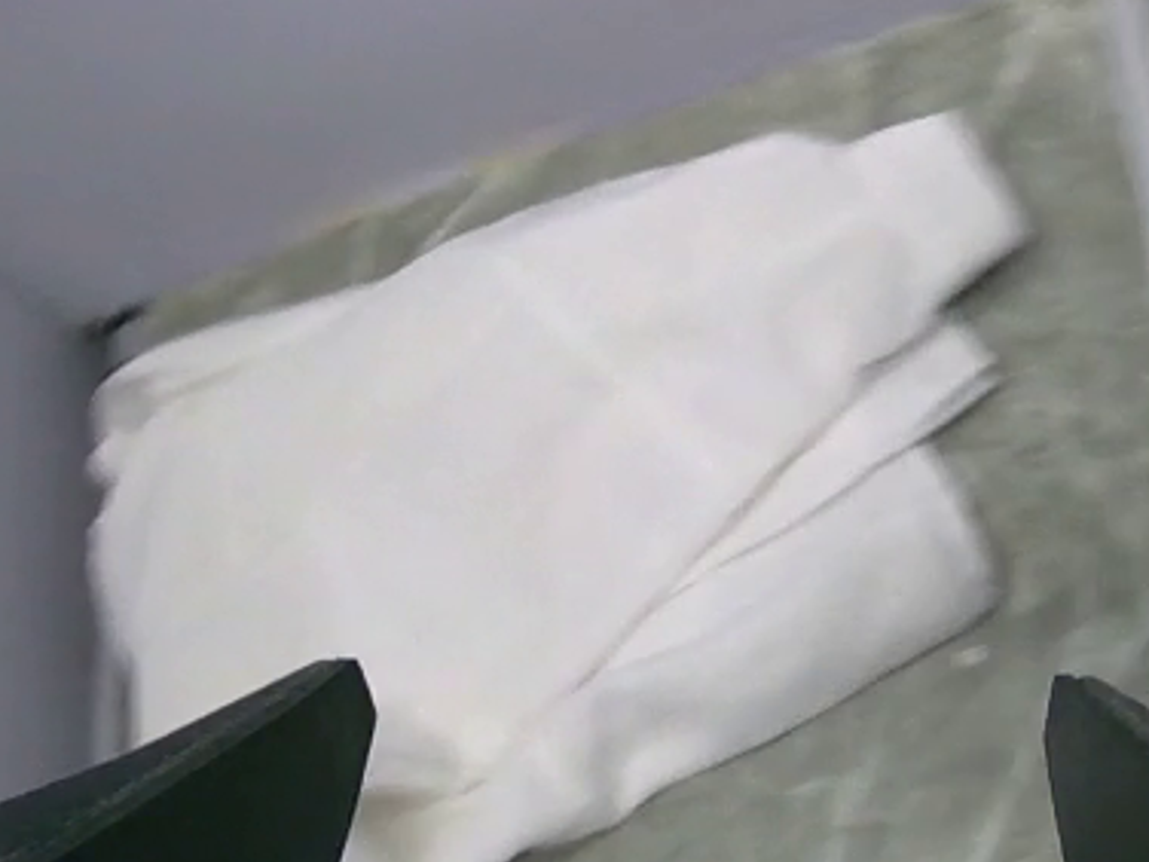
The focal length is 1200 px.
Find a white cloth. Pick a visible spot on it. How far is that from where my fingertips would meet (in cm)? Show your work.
Where the fingertips would meet: pixel (703, 697), depth ~ 14.9 cm
White cloth: pixel (472, 472), depth ~ 44.3 cm
Ahead = object depth - fingertip depth = 44.3 - 14.9 = 29.4 cm
Right of the fingertips ~ -9.7 cm
Down from the fingertips ~ -4.8 cm
Distance = sqrt(ahead**2 + right**2 + down**2) = sqrt(29.4**2 + (-9.7)**2 + (-4.8)**2) = 31.3 cm
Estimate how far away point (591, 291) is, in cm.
44.3
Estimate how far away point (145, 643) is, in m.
0.435
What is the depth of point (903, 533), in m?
0.383
